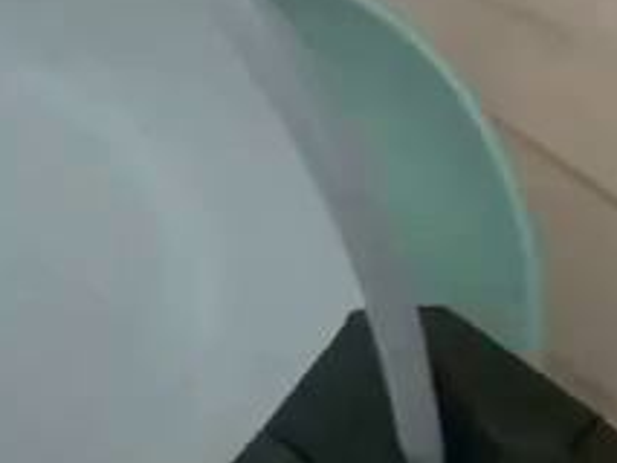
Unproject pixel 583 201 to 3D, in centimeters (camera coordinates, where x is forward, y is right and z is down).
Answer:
(24.6, 7.2, -0.8)

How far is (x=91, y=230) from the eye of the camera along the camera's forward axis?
134mm

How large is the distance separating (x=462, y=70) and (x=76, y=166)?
14.5 centimetres

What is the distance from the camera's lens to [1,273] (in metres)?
0.138

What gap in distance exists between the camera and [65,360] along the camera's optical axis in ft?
0.459

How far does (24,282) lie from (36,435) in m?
0.024

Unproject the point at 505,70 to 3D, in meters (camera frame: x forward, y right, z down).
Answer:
(0.248, 0.052, -0.043)

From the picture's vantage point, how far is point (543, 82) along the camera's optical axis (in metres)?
0.245

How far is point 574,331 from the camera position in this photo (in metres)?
0.250

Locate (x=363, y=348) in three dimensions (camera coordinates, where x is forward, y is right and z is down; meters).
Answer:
(0.094, 0.005, 0.011)

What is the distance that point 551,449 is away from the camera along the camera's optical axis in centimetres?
7.2

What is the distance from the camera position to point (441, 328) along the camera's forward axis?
100mm

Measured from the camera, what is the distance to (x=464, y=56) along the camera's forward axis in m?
0.251

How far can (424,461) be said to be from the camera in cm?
8.4
